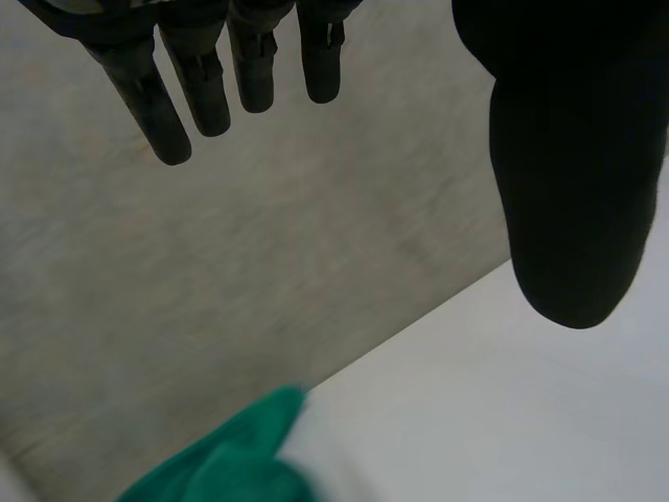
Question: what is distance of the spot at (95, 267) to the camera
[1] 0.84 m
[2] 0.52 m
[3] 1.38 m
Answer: [2] 0.52 m

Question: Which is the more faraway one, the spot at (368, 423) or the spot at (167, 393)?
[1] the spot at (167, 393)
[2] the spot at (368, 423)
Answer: [1] the spot at (167, 393)

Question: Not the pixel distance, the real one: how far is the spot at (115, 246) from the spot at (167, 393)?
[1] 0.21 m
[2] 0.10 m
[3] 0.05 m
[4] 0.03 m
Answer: [1] 0.21 m

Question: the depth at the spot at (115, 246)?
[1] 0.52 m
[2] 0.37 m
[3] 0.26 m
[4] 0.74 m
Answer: [1] 0.52 m

